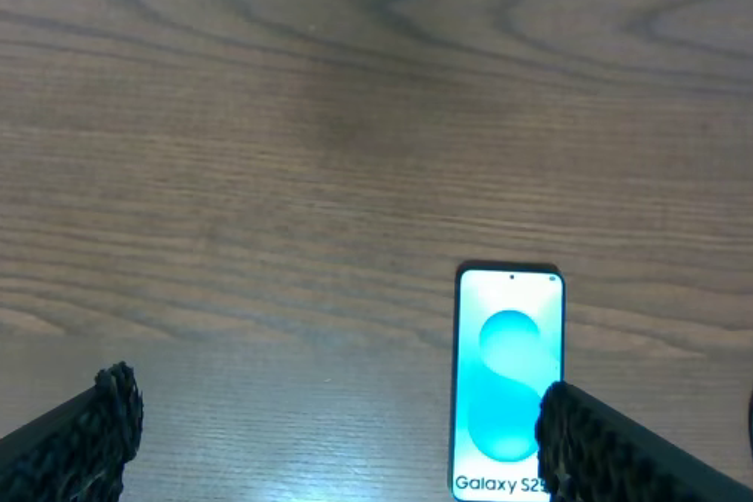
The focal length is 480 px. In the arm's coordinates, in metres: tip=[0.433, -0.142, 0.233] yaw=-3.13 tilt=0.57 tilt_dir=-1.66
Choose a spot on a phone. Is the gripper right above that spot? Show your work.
Phone: at (507, 385)
Where the gripper would land: (313, 331)
Offset right in the picture ~ 0.131 m
Offset up in the picture ~ -0.035 m
Picture right, in the arm's axes = (cos(yaw), sin(yaw)) = (cos(-3.13), sin(-3.13)) = (-1.000, -0.012)
Picture up, in the arm's axes = (-sin(yaw), cos(yaw)) = (0.012, -1.000)
Move = offset right * picture right + offset up * picture up = 0.131 * (-1.000, -0.012) + (-0.035) * (0.012, -1.000) = (-0.131, 0.033) m
Target = tip + move = (0.433, -0.142) + (-0.131, 0.033) = (0.302, -0.109) m
Length of the move = sqrt((-0.131)**2 + 0.033**2) = 0.135 m
Lined up (within 0.02 m)? 0.135 >= 0.02, so no
